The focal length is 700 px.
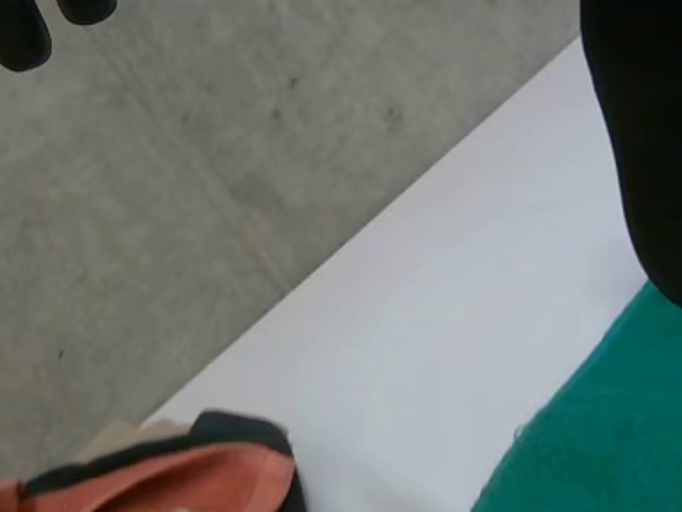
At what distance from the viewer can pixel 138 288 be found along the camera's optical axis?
2.150 feet

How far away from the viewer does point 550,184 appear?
551 mm

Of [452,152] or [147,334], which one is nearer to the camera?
[147,334]

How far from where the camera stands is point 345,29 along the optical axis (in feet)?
2.442

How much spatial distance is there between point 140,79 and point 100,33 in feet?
0.179

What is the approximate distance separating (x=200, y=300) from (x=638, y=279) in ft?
1.383

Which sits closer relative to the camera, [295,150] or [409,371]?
[409,371]

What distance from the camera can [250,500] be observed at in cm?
36.1

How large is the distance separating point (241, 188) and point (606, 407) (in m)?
0.462

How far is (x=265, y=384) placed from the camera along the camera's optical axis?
0.561 metres

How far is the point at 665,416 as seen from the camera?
0.951ft

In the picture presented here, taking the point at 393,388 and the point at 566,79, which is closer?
the point at 393,388

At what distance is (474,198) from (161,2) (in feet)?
1.144

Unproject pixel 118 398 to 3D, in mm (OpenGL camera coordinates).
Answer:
(-209, -134, -651)

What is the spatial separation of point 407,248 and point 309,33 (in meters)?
0.266

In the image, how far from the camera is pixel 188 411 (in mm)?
616

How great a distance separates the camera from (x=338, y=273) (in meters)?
0.680

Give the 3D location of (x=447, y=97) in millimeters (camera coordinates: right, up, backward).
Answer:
(121, 183, -807)

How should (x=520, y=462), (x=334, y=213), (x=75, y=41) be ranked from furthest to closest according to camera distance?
1. (x=334, y=213)
2. (x=75, y=41)
3. (x=520, y=462)

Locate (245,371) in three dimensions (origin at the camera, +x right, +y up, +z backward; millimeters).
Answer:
(-83, -100, -609)

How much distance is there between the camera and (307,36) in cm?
72.5

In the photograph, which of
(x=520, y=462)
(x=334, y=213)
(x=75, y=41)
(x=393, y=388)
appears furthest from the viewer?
(x=334, y=213)

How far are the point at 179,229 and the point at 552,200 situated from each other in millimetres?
345
